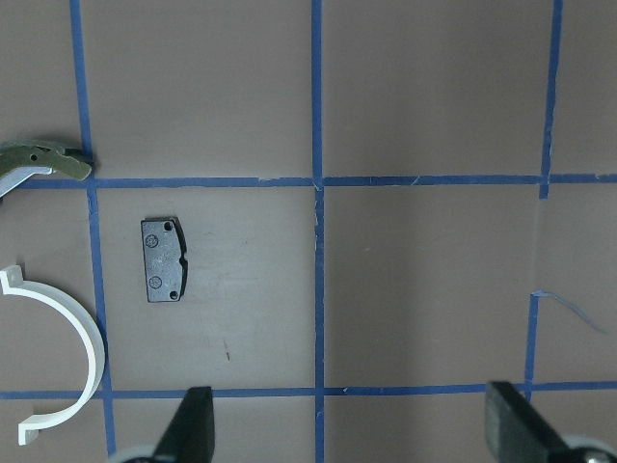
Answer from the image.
1. How far should you strafe to line up with the shoe at <42, 160>? Answer in cm.
Around 28.3 cm to the left.
2. Depth of the shoe at <42, 160> from the viewer? Answer in cm.
About 44.7 cm.
